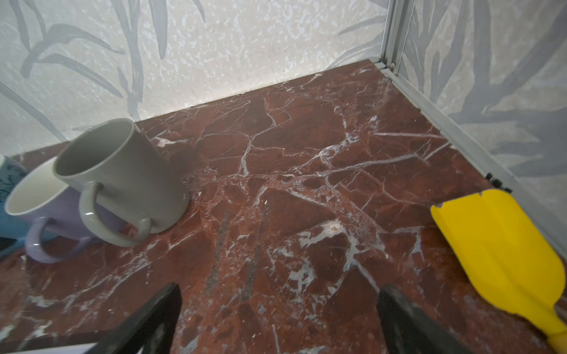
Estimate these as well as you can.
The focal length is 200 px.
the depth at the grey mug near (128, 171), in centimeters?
19.6
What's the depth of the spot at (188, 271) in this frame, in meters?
0.223
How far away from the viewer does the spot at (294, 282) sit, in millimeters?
195
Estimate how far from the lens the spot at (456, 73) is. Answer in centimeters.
30.8
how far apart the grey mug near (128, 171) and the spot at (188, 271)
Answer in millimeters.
117
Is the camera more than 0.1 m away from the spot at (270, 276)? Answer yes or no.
Yes
